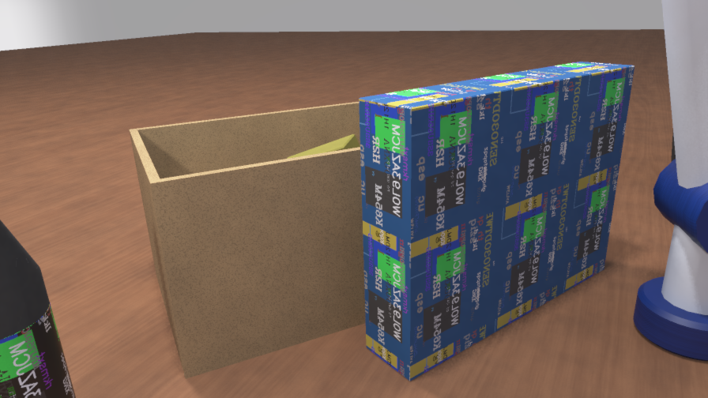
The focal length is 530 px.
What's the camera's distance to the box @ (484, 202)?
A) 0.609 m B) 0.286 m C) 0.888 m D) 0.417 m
D
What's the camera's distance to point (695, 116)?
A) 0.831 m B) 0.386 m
B
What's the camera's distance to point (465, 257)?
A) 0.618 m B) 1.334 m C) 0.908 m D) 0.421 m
D
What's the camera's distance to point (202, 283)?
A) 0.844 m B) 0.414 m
B
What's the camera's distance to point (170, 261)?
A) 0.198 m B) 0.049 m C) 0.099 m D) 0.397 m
D
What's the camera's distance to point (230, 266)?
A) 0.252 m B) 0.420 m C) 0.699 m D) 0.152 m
B
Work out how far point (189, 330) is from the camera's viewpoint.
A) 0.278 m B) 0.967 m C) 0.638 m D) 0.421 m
D
